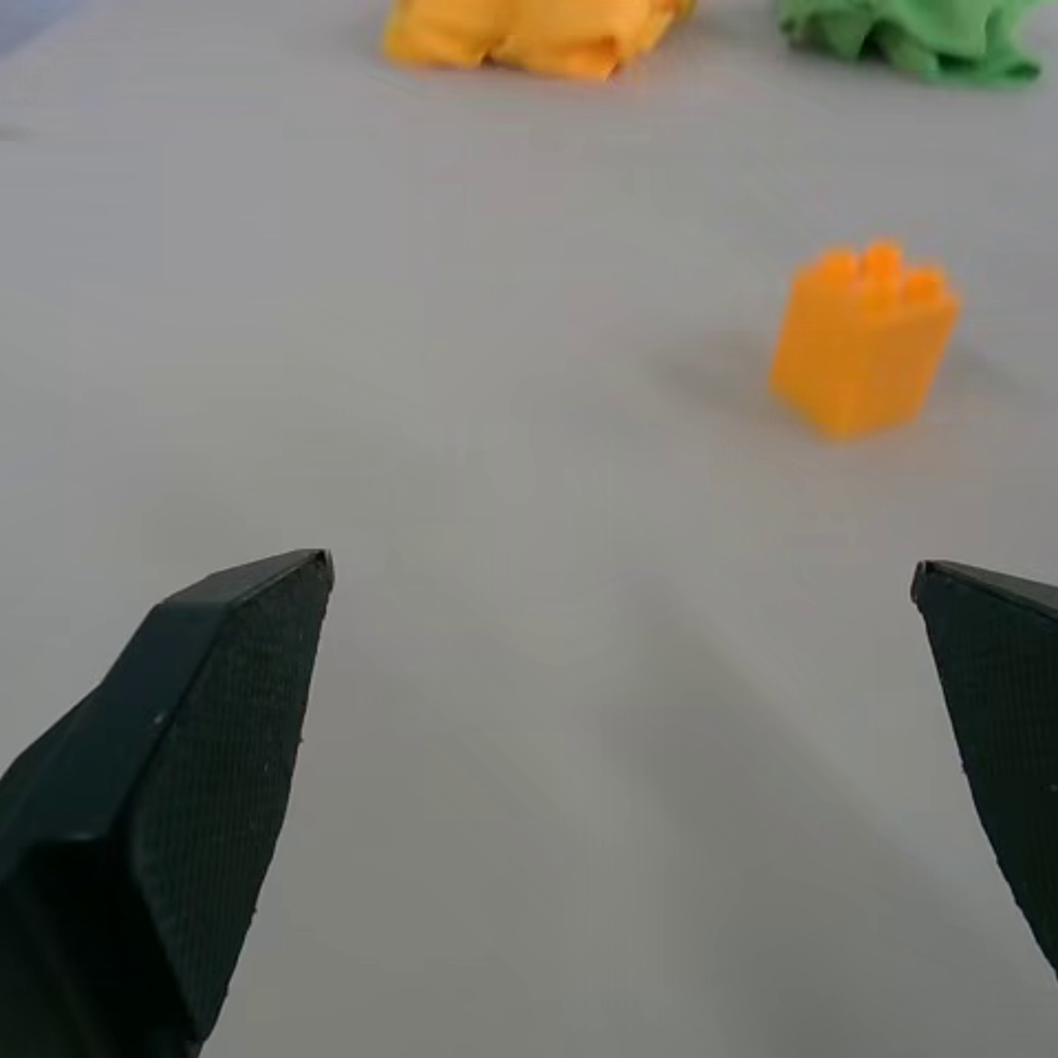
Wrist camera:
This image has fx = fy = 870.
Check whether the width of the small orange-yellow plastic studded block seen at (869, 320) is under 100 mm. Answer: yep
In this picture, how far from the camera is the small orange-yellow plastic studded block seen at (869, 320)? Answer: 211 mm
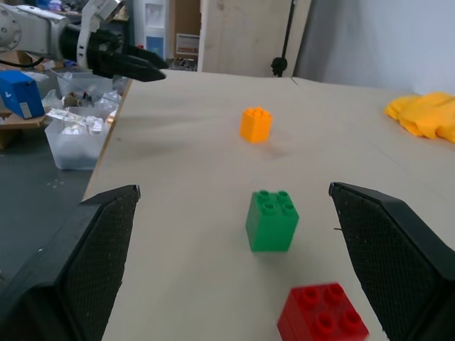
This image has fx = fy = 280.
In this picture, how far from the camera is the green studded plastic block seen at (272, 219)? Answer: 218 mm
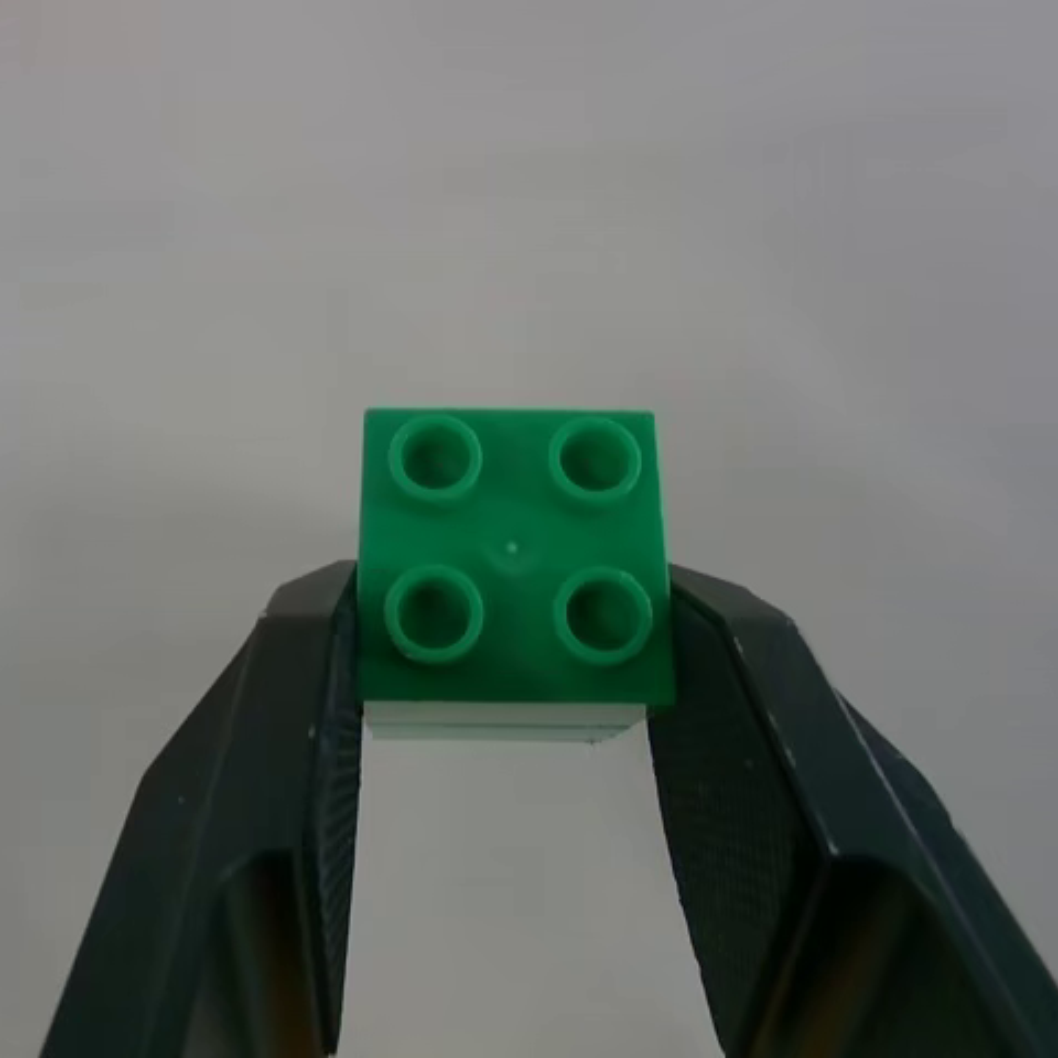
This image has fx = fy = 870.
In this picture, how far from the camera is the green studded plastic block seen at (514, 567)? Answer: 88 mm
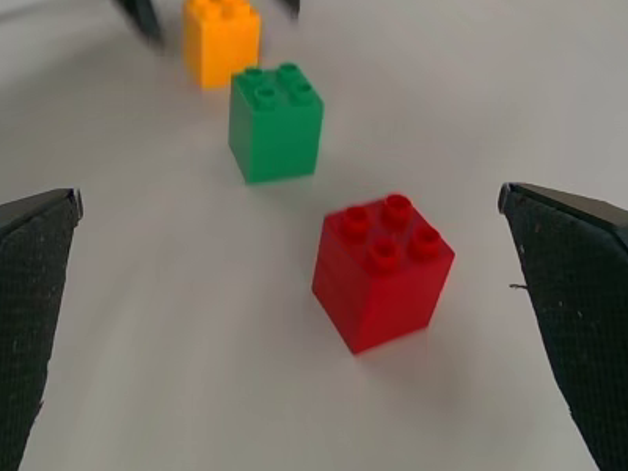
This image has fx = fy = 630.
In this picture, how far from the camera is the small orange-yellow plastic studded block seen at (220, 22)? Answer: 306 mm
